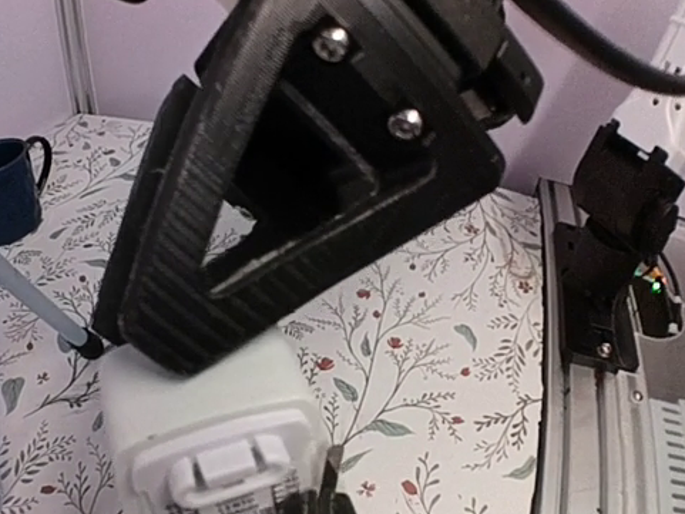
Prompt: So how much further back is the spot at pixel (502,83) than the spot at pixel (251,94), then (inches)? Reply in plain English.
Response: The spot at pixel (502,83) is 1.0 inches farther back.

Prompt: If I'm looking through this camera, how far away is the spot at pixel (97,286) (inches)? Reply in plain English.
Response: Maybe 14.9 inches.

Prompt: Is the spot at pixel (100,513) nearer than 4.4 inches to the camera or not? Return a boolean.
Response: False

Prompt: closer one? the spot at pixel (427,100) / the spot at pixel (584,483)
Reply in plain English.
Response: The spot at pixel (427,100) sits closer.

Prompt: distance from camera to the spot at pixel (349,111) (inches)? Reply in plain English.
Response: Maybe 3.7 inches.

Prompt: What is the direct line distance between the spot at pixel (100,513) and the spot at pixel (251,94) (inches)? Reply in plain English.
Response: Roughly 10.3 inches.

